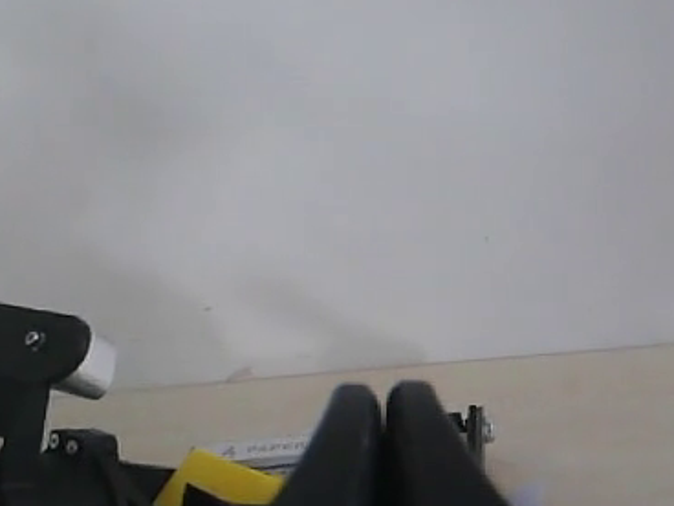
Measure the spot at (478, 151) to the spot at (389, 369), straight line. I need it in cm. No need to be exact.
About 20 cm
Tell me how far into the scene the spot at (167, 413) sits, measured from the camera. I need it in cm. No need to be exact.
About 72 cm
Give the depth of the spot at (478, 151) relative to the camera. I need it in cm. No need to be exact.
About 63 cm
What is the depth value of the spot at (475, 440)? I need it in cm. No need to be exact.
About 56 cm
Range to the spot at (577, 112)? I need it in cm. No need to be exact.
About 61 cm
